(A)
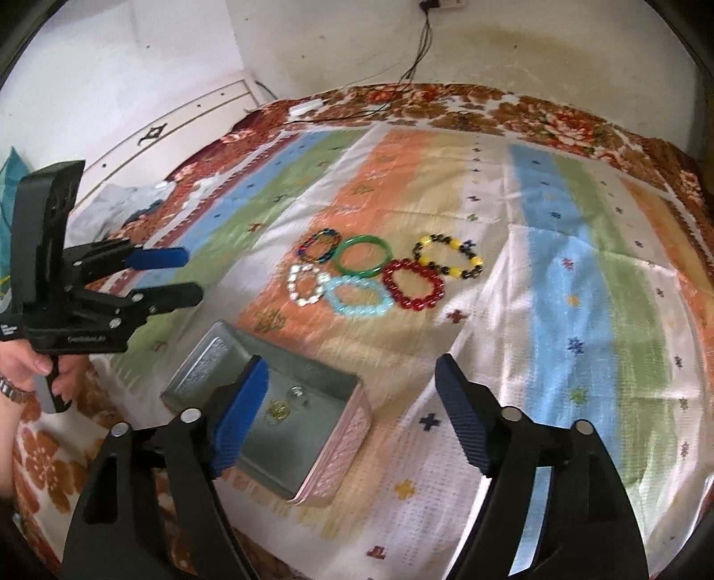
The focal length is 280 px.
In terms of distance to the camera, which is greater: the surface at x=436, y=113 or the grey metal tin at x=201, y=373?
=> surface at x=436, y=113
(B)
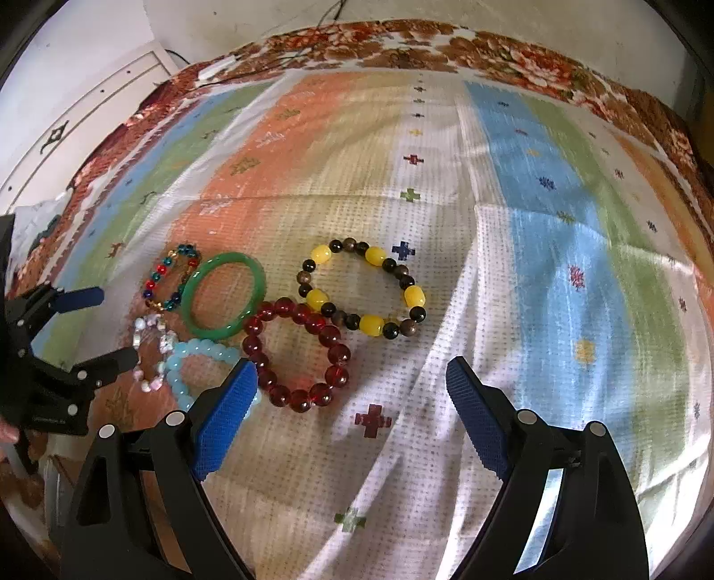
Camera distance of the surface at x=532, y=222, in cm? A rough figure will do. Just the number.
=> 19
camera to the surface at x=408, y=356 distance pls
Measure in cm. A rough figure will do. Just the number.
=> 15
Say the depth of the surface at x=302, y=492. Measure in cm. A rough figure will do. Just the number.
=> 12
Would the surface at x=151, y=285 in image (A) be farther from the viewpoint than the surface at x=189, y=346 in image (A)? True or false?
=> True.
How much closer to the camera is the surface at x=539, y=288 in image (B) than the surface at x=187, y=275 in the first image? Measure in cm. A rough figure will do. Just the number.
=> 21
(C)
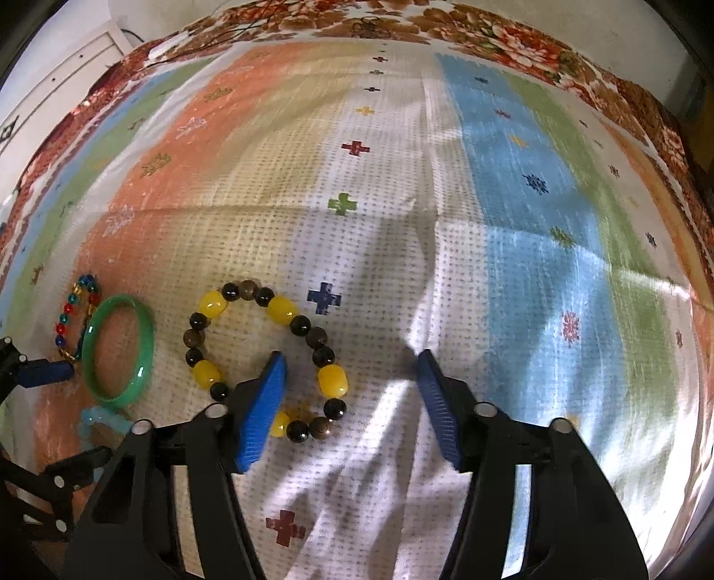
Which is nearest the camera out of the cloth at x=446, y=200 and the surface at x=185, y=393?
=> surface at x=185, y=393
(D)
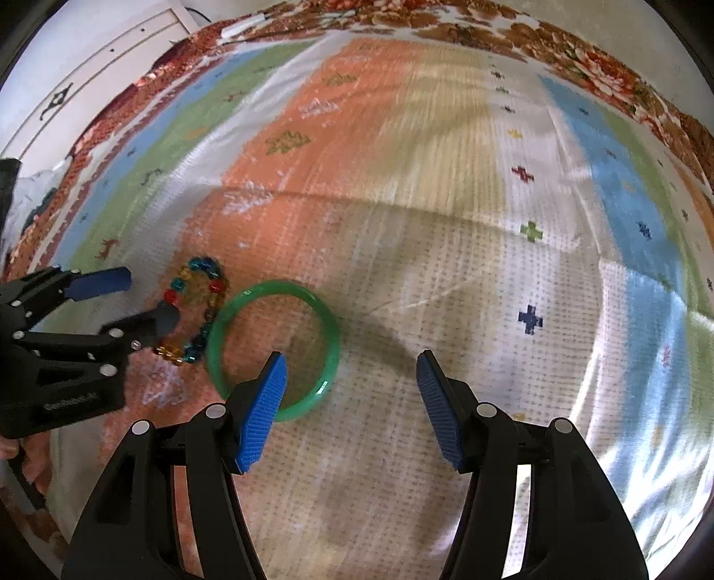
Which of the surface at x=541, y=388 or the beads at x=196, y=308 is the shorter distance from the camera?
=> surface at x=541, y=388
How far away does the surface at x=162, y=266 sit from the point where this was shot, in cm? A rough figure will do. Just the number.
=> 16
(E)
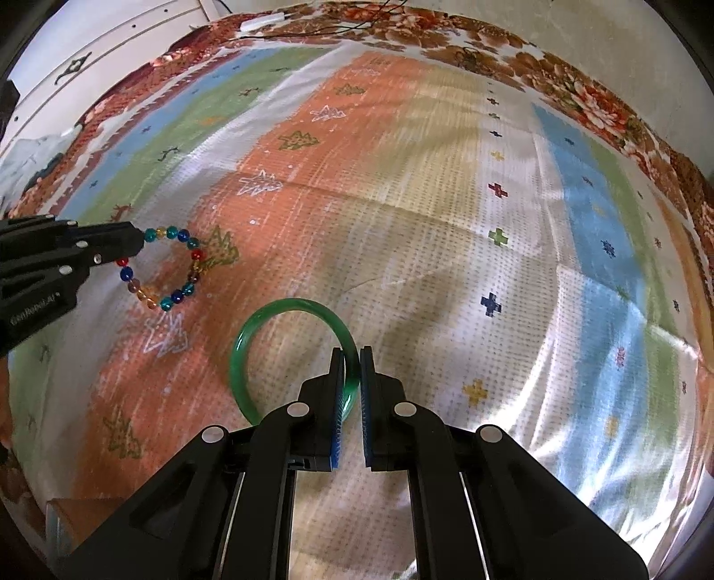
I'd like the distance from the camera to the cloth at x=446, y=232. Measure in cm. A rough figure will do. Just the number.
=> 18
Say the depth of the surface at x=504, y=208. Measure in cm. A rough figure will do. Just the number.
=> 20
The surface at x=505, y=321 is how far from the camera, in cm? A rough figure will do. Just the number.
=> 15
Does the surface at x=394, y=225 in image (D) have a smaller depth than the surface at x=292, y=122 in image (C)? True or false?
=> True.
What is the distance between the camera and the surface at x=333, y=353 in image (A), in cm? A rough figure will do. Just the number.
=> 25
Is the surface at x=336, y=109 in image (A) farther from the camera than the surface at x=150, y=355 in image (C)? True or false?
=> True.
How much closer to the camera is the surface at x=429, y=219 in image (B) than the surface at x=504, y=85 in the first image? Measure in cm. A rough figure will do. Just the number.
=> 46
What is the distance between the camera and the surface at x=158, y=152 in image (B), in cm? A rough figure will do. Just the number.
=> 36
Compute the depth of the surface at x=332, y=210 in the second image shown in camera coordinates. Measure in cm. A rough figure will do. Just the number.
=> 21
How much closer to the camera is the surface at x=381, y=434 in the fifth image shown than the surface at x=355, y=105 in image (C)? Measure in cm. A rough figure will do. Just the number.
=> 13
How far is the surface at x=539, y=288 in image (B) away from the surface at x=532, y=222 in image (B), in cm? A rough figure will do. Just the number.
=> 6
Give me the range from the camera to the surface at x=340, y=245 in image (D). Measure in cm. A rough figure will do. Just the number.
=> 15
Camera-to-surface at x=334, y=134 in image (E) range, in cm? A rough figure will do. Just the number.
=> 23
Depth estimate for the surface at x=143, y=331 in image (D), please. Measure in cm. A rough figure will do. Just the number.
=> 11
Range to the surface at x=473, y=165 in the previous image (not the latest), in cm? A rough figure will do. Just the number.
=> 17
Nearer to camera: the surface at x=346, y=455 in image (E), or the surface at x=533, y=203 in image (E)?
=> surface at x=346, y=455 in image (E)
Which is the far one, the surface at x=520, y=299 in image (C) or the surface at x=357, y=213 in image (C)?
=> surface at x=357, y=213 in image (C)
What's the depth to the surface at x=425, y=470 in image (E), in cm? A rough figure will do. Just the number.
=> 5
